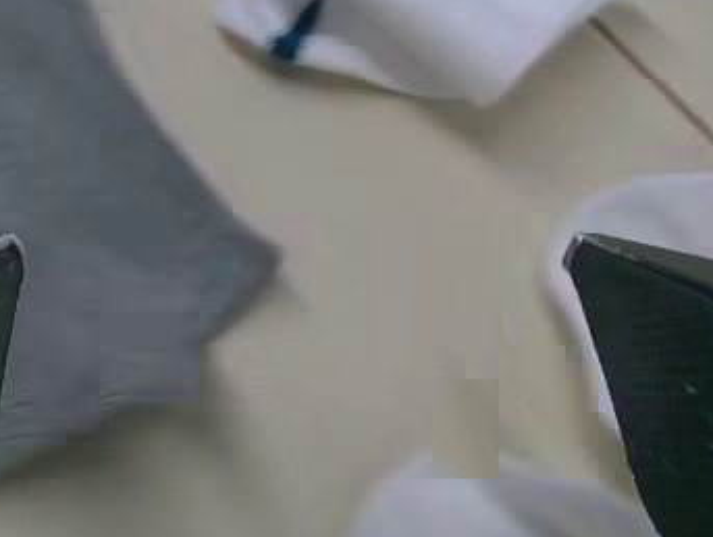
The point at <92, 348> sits 0.164 m from the camera.
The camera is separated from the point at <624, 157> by 0.228 m.
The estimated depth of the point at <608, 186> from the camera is 0.222 m.
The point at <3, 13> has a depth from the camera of 0.197 m.
